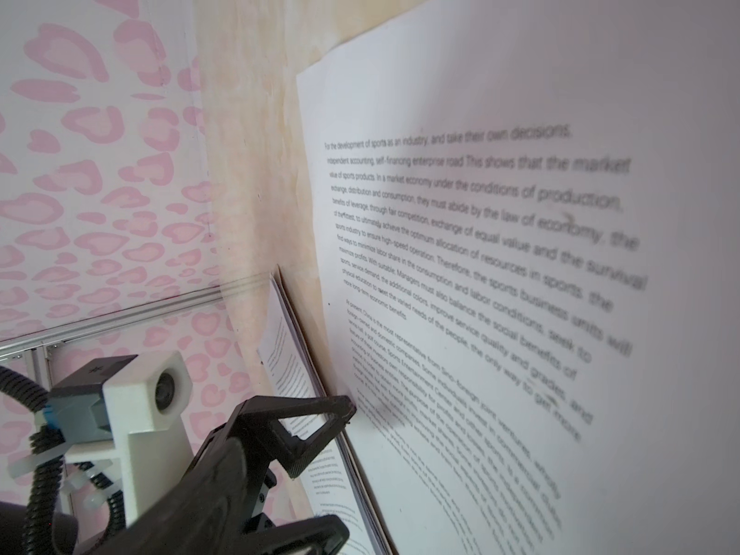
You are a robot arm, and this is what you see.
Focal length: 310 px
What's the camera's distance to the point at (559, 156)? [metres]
Approx. 0.070 metres
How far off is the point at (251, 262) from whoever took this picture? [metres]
Approx. 0.420 metres
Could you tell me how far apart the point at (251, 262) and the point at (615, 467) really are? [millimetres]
Approx. 412 millimetres
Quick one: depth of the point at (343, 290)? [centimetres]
Approx. 19.3 centimetres
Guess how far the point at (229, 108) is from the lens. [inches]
Approx. 12.6 inches
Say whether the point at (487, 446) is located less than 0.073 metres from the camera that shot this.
No
